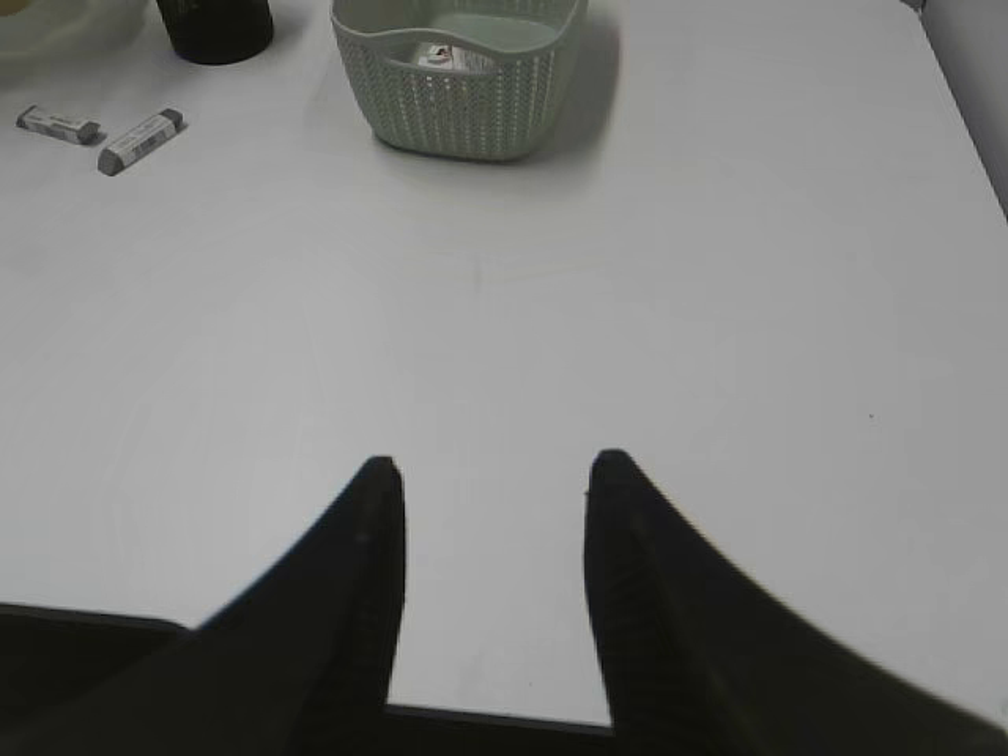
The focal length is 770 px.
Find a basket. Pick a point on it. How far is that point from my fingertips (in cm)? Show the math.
Where the fingertips would meet: at (500, 511), depth ≈ 12.1 cm
Basket: at (463, 79), depth ≈ 45.3 cm
Ahead = object depth - fingertip depth = 45.3 - 12.1 = 33.2 cm
Right of the fingertips ≈ -2.4 cm
Down from the fingertips ≈ -18.3 cm
Straight-line distance = sqrt(ahead^2 + right^2 + down^2) = sqrt(33.2^2 + (-2.4)^2 + (-18.3)^2) = 38.0 cm
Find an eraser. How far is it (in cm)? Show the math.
Location: (145, 137)
Edges: (98, 168), (182, 115)
Size in the image = sqrt((182 - 98)^2 + (168 - 115)^2) = 99 px
Physical size ≈ 6.5 cm
Distance = focal length * physical size / size in the image = 770 * 6.5 / 99 = 50.6 cm
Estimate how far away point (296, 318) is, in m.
0.43
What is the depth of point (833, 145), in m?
0.52
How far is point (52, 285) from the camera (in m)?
0.45
